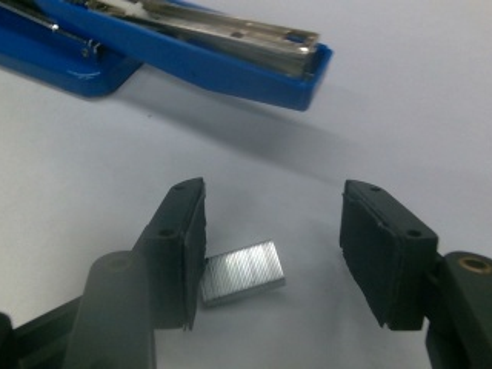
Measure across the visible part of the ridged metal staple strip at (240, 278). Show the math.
Physical span ≈ 1.4 cm
Endpoints: (233, 250), (245, 296)
Span in pixels = sqrt((245 - 233)^2 + (296 - 250)^2) = 48 px
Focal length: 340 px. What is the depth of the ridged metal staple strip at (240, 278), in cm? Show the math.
Distance from the camera = focal length * physical span / span in pixels = 340 * 1.4 / 48 = 9.9 cm
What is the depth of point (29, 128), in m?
0.13
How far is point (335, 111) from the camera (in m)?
0.15
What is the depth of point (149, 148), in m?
0.13
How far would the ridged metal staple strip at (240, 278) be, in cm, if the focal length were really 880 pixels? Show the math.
Distance from the camera = focal length * physical span / span in pixels = 880 * 1.4 / 48 = 25.7 cm
